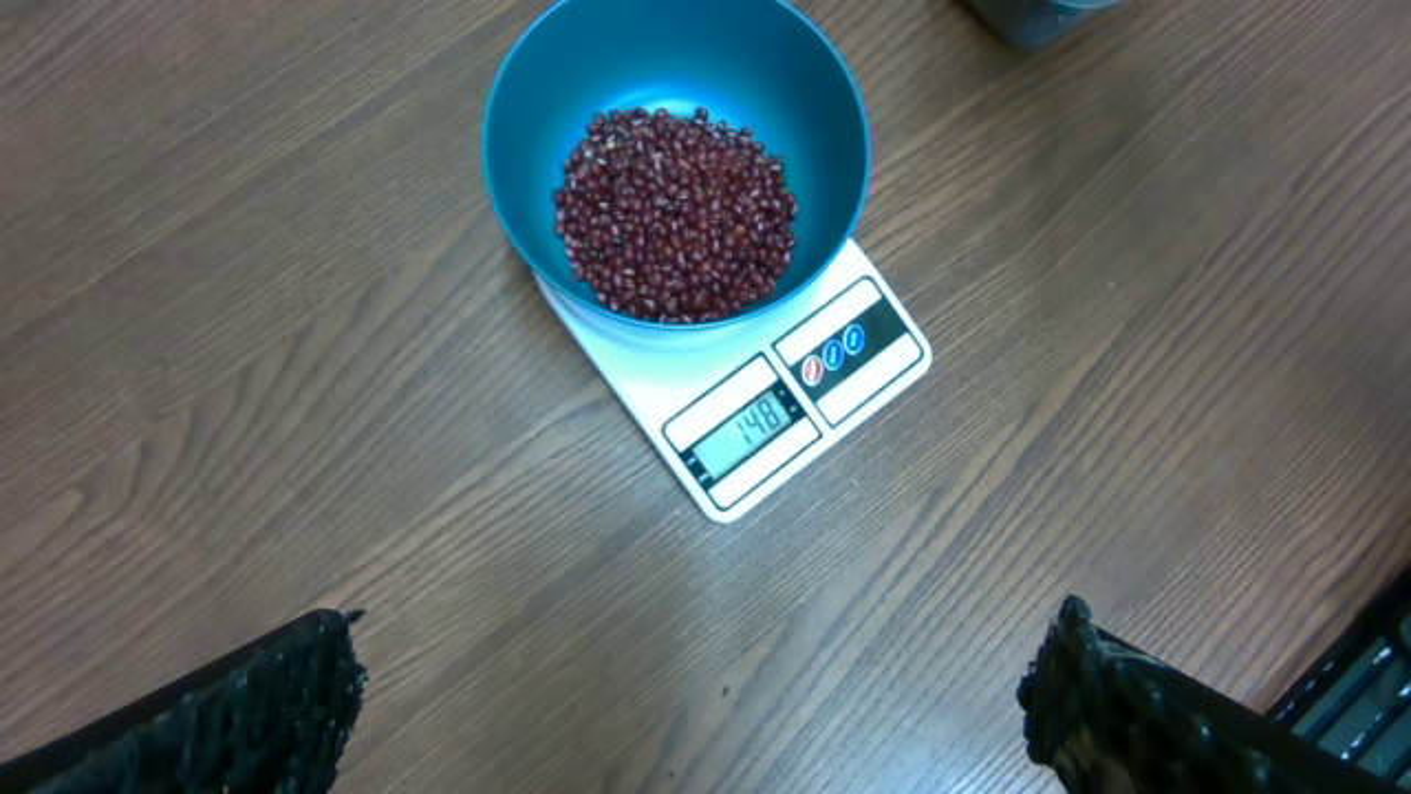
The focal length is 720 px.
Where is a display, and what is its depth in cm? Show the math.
Position in the image: (746, 431)
Opposite edges: (702, 465), (781, 405)
Span in the image = √((781 - 702)² + (465 - 405)²) = 99 px
True span ≈ 5.2 cm
Distance from the camera = focal length · true span / span in the image = 720 · 5.2 / 99 = 37.8 cm
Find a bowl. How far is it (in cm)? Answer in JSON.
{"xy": [733, 56], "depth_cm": 35.6}
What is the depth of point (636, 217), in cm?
34.6
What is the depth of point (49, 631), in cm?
35.2
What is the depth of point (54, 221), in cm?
38.6
